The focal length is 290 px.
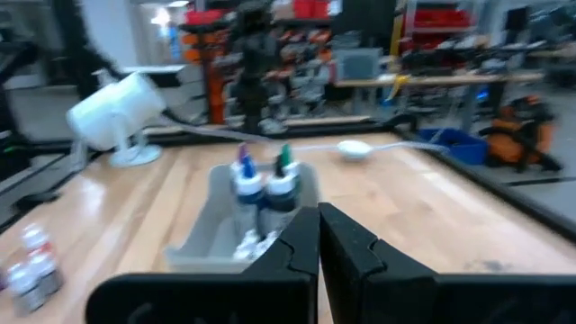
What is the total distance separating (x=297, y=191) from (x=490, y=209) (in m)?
0.309

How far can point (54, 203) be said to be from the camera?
468mm

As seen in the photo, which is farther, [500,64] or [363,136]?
[500,64]

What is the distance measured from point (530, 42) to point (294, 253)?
16.911ft

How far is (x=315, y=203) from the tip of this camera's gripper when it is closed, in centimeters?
23.0

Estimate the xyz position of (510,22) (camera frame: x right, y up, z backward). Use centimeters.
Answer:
(261.0, 165.9, -341.3)

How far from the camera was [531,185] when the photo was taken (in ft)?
7.006

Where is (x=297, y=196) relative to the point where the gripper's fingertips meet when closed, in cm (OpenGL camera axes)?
(-0.1, -1.8, -21.8)

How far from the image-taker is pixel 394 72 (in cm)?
238.0

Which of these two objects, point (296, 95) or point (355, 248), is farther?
point (296, 95)

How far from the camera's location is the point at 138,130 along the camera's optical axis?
0.612 meters

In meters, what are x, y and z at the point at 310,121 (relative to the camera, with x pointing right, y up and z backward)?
(0.065, 0.125, -0.876)

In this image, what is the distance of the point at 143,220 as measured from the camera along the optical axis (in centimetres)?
41.9

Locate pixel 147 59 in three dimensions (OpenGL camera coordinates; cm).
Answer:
(-211.3, 154.5, -431.9)

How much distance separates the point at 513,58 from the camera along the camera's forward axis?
10.953 ft

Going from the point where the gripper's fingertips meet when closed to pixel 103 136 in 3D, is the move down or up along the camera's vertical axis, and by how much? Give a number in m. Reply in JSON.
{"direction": "up", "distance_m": 0.073}

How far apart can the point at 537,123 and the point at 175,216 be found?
108.52 inches

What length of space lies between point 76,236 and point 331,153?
1.552ft

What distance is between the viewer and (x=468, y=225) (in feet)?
1.295

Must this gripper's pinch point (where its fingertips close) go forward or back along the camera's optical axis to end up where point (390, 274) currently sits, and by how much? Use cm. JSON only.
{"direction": "back", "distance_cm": 5.3}

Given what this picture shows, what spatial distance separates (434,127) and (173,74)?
3.030 metres

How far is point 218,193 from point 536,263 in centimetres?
38.5

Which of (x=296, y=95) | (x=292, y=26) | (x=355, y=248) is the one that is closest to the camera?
(x=355, y=248)

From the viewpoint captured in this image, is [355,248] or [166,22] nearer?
[355,248]

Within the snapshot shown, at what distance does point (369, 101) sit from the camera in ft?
11.979

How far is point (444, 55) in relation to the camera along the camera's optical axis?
11.506 feet

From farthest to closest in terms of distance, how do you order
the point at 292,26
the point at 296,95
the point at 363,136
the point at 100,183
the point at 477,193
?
the point at 296,95 → the point at 292,26 → the point at 363,136 → the point at 100,183 → the point at 477,193
